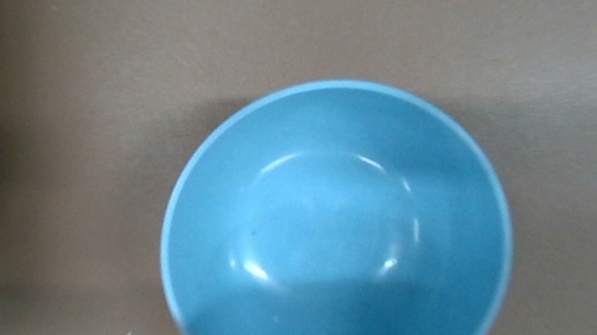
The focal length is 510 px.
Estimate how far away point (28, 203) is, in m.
0.248
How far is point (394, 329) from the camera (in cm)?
22.7
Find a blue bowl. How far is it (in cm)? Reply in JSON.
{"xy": [337, 244], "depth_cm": 23.6}
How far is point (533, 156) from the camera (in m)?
0.235
